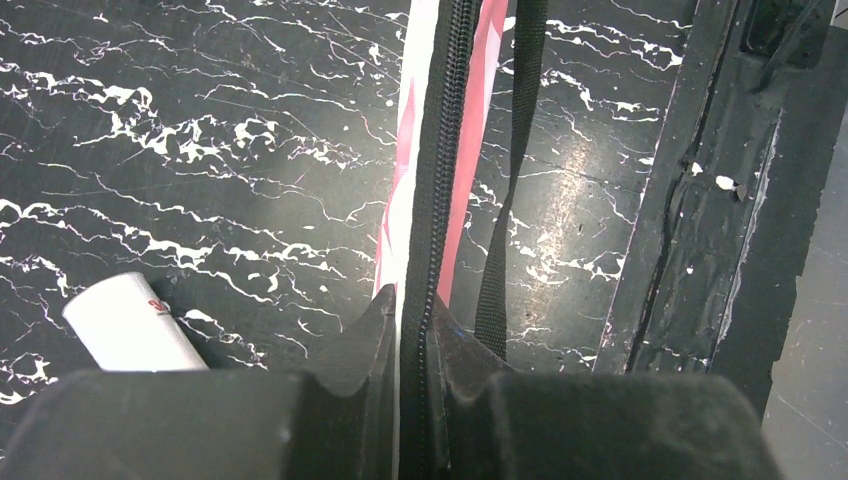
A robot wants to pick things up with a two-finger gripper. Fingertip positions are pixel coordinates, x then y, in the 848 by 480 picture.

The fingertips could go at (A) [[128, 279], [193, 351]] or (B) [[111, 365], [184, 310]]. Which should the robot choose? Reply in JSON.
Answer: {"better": "B", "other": "finger_hits_object"}

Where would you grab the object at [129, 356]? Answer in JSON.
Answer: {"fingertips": [[104, 365], [186, 304]]}

